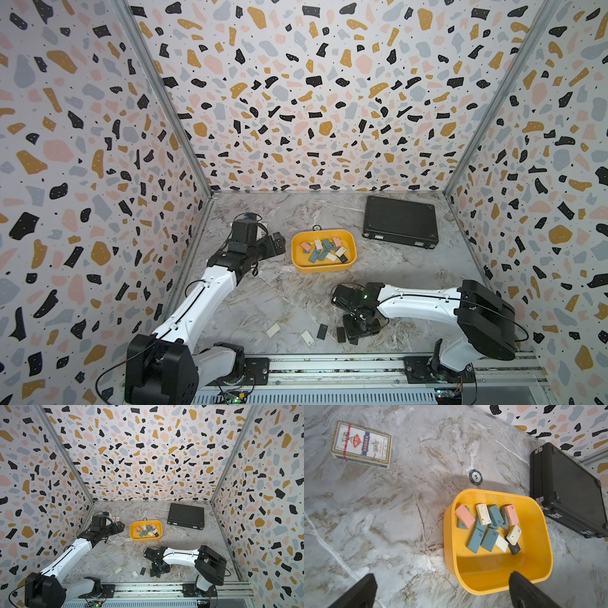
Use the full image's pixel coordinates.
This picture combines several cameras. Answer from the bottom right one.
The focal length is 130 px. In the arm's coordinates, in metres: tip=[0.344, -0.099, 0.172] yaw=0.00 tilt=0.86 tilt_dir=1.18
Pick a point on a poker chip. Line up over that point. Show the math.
Poker chip: at (475, 477)
Going straight down, the gripper lands at: (405, 560)
Gap right in the image ~ 0.158 m
Gap up in the image ~ 0.181 m
Image right, in the arm's axes = (cos(yaw), sin(yaw)) = (cos(0.00), sin(0.00)) = (1.000, 0.000)
Image up, in the arm's axes = (-sin(yaw), cos(yaw)) = (0.000, 1.000)
Move = gap right * image right + gap up * image up = 0.158 * (1.000, 0.000) + 0.181 * (0.000, 1.000) = (0.158, 0.181) m
Target = tip + move = (0.344, -0.099) + (0.158, 0.181) = (0.502, 0.082) m
Distance to move = sqrt(0.158**2 + 0.181**2) = 0.240 m
Already lined up (within 0.02 m)? 0.240 >= 0.02, so no
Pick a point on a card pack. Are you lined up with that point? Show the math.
Card pack: at (361, 445)
Going straight down, the gripper lands at: (405, 560)
Gap right in the image ~ -0.093 m
Gap up in the image ~ 0.180 m
Image right, in the arm's axes = (cos(yaw), sin(yaw)) = (cos(0.00), sin(0.00)) = (1.000, 0.000)
Image up, in the arm's axes = (-sin(yaw), cos(yaw)) = (0.000, 1.000)
Move = gap right * image right + gap up * image up = -0.093 * (1.000, 0.000) + 0.180 * (0.000, 1.000) = (-0.093, 0.180) m
Target = tip + move = (0.344, -0.099) + (-0.093, 0.180) = (0.251, 0.081) m
Distance to move = sqrt((-0.093)**2 + 0.180**2) = 0.203 m
Lined up (within 0.02 m)? 0.203 >= 0.02, so no
